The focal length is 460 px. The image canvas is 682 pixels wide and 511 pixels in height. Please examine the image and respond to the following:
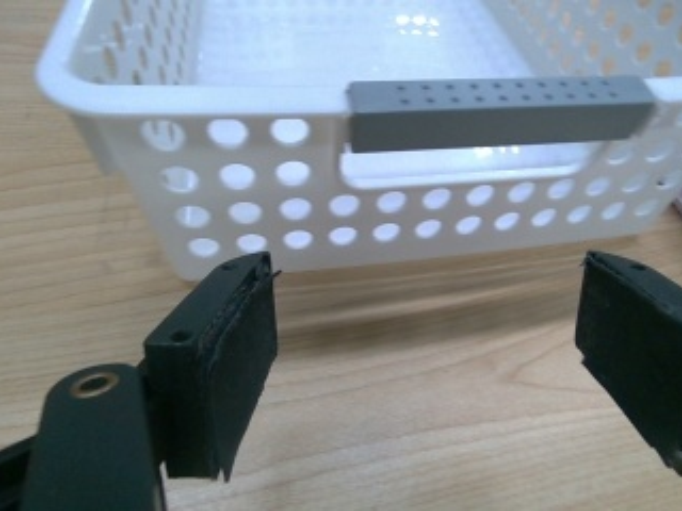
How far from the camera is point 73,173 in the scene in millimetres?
201

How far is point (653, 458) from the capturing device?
0.135m

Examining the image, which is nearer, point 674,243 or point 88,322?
point 88,322

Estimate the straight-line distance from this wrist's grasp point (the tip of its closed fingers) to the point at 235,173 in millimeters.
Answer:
59

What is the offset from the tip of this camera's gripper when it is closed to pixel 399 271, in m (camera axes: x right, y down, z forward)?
(0.003, 0.000, 0.065)

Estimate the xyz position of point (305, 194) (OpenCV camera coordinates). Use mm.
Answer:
(-10, -18, 138)

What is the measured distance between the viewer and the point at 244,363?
0.083 m

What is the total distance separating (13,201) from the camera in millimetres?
191

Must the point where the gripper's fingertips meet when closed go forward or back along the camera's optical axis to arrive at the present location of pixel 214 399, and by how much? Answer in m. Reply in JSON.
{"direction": "back", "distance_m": 0.041}

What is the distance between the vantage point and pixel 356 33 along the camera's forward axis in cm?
28.4

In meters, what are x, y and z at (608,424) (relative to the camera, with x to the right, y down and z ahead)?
(0.086, 0.054, 0.141)

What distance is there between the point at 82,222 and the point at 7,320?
4.4cm

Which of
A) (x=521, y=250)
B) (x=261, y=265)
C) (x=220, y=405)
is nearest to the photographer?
(x=220, y=405)

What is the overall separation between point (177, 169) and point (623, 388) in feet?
0.392

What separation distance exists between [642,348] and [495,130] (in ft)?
0.194

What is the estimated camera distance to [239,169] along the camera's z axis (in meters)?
0.129

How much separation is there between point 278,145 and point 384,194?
3.8 centimetres

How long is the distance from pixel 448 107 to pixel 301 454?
0.103 metres

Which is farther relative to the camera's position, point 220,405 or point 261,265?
point 261,265

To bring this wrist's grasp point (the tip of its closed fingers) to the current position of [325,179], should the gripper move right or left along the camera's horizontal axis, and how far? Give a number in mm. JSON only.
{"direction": "left", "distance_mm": 24}

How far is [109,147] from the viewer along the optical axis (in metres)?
0.116

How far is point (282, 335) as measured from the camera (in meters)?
0.159

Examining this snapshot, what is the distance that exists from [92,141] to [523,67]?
0.243 meters

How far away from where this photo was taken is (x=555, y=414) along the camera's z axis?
143mm

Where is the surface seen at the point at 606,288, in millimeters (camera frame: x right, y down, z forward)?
(52, 7, 87)

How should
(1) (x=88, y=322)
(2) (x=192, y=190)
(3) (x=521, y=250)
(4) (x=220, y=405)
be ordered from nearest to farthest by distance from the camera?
1. (4) (x=220, y=405)
2. (2) (x=192, y=190)
3. (1) (x=88, y=322)
4. (3) (x=521, y=250)
